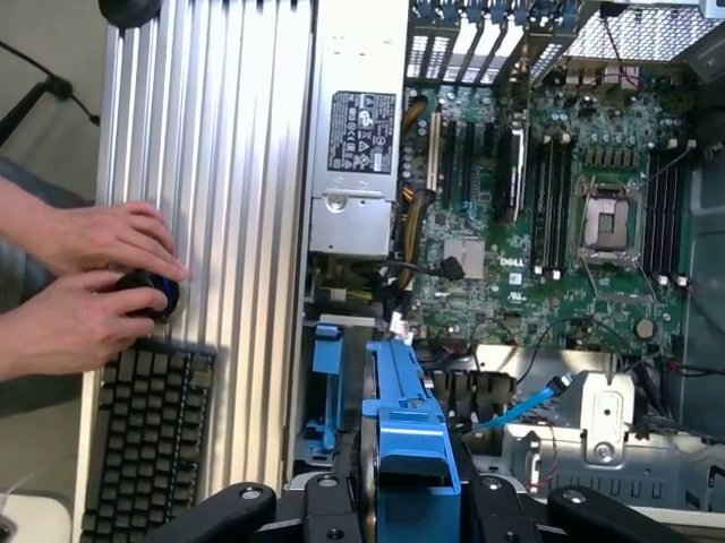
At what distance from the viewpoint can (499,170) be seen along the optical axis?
0.464 meters

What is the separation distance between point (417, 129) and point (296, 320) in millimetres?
273

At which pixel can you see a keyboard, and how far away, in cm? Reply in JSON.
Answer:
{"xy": [147, 442], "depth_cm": 49.7}

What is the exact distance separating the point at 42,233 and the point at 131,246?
0.082 meters

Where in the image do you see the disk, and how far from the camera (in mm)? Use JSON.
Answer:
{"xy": [402, 442], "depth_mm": 103}

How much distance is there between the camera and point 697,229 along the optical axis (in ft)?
1.573

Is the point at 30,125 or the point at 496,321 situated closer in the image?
the point at 496,321

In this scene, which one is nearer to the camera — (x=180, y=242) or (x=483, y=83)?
(x=483, y=83)

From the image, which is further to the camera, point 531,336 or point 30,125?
point 30,125

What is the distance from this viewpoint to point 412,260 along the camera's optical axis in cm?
42.3

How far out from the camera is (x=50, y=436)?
1.339 meters

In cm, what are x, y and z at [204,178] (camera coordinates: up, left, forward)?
(11.7, 18.7, 52.8)

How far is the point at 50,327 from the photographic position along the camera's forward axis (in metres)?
0.402

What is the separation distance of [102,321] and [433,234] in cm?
34.7

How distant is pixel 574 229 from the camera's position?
494 mm

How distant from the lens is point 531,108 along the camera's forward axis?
0.496 meters

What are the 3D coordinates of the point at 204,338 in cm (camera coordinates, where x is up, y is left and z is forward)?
(-7.4, 18.7, 52.8)

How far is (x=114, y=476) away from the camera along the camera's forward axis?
49.5cm

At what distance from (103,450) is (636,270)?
24.76 inches
